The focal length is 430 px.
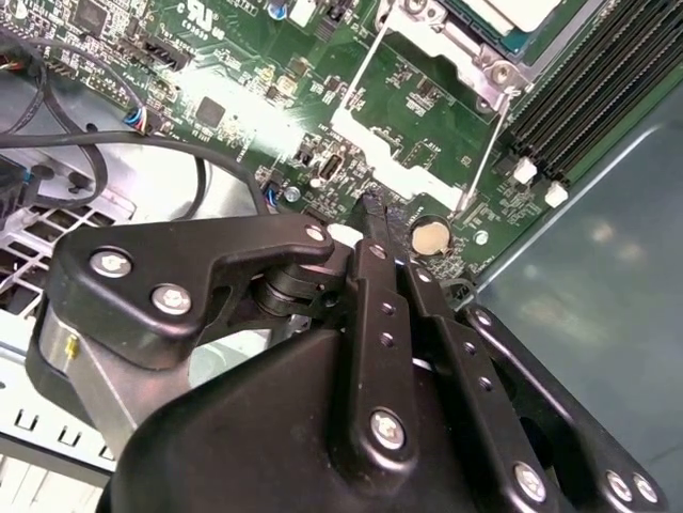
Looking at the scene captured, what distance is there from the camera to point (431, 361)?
0.096m

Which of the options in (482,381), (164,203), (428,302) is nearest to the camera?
(482,381)

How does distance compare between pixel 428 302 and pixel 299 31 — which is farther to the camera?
pixel 299 31

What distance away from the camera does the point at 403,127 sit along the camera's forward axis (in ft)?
0.638

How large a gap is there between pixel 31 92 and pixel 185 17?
0.270ft

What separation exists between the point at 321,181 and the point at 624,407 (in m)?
0.145

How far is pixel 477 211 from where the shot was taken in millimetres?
216

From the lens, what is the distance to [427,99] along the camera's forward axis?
0.188m

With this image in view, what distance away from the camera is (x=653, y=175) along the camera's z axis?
17.2 cm

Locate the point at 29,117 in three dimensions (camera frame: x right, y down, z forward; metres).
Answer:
(-0.138, -0.061, 0.186)

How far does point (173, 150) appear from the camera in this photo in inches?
7.68

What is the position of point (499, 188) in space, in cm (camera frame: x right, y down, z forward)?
(7.9, -3.2, 20.9)

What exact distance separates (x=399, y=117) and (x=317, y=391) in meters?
0.151

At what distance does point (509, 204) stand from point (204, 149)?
0.495 ft

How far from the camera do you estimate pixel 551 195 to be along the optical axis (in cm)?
19.1

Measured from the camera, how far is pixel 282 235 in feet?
0.343

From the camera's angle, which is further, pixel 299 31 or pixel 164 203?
pixel 164 203

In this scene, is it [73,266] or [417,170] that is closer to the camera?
[73,266]

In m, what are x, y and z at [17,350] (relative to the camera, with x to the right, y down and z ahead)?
(-0.126, 0.037, 0.164)

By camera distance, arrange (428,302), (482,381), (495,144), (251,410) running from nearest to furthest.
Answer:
(251,410)
(482,381)
(428,302)
(495,144)

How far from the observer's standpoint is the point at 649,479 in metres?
0.086

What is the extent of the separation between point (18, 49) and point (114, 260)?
16.6cm
